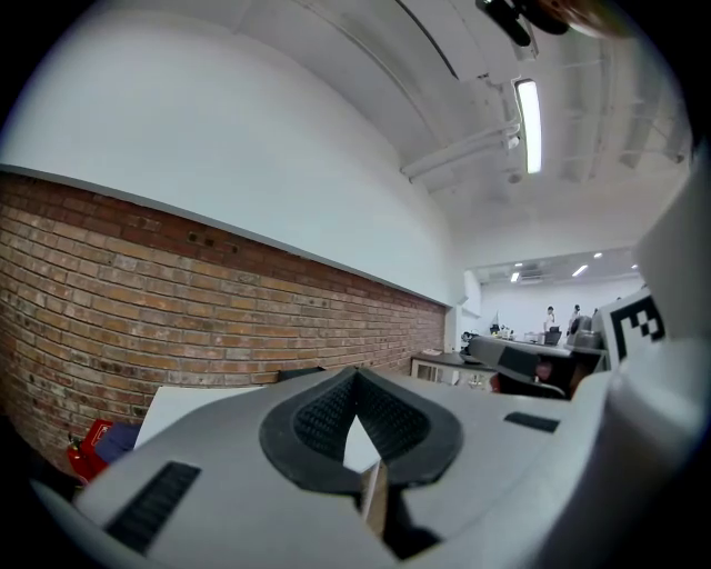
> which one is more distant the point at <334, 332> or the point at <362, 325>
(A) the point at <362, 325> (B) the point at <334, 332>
(A) the point at <362, 325>
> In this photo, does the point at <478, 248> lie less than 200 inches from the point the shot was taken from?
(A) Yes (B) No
(A) Yes
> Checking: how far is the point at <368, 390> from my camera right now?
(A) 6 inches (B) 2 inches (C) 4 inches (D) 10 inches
(C) 4 inches
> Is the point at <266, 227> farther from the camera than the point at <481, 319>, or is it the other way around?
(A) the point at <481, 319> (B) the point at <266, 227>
(A) the point at <481, 319>
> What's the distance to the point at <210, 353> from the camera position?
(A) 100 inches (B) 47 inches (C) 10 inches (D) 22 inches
(D) 22 inches
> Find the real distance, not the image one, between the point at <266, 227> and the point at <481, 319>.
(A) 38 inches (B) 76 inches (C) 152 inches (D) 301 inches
(D) 301 inches
